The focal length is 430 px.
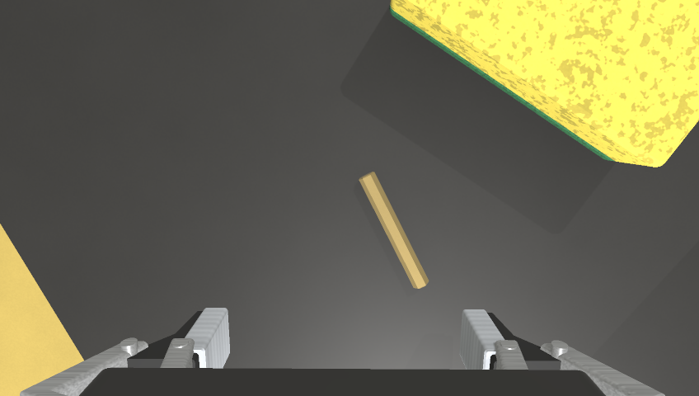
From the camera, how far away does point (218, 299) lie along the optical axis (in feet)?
0.575

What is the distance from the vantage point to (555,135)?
15.8 centimetres

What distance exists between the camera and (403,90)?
158 millimetres

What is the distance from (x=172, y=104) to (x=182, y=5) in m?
0.036

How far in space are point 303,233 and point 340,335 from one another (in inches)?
1.76

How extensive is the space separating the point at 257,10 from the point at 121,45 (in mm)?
53

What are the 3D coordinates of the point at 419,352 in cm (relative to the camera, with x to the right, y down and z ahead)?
(2.8, 6.3, 17.5)

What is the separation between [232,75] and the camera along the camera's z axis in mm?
160

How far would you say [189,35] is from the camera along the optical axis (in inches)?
6.25

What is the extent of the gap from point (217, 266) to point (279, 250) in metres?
0.026

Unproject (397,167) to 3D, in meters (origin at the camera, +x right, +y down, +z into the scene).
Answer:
(0.018, -0.011, 0.163)

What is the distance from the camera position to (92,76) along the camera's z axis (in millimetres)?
163

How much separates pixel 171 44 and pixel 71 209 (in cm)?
7.8

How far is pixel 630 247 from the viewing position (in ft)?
0.535

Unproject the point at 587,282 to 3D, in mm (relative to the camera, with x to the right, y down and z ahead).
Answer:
(92, 33, 166)

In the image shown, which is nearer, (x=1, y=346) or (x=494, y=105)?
(x=494, y=105)

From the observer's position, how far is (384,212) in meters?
0.160

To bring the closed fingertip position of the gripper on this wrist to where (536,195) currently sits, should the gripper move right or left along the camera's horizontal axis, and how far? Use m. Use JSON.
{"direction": "right", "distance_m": 0.072}

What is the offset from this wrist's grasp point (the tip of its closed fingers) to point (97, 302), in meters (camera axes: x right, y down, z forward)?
(-0.103, -0.004, 0.025)

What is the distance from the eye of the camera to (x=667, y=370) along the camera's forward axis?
17.0 cm

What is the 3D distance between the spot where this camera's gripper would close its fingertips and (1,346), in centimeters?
15.2

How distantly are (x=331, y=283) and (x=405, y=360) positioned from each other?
0.145 feet

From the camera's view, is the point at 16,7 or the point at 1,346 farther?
the point at 1,346
